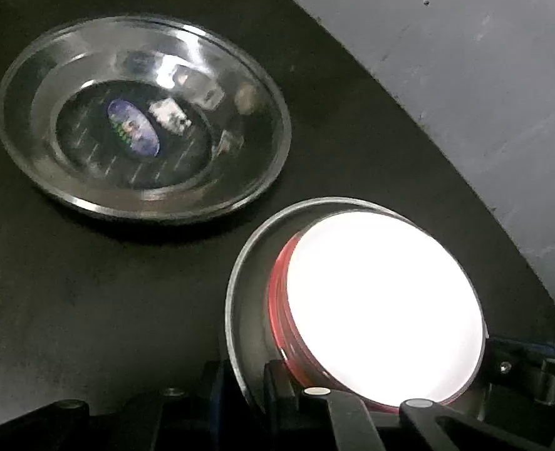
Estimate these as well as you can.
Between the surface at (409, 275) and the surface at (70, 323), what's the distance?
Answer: 147 mm.
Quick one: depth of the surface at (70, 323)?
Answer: 191 mm.
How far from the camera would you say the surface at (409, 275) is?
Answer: 180 mm.
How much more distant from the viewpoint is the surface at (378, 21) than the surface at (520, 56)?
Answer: 80 mm.
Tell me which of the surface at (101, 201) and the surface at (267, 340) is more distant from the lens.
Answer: The surface at (101, 201).
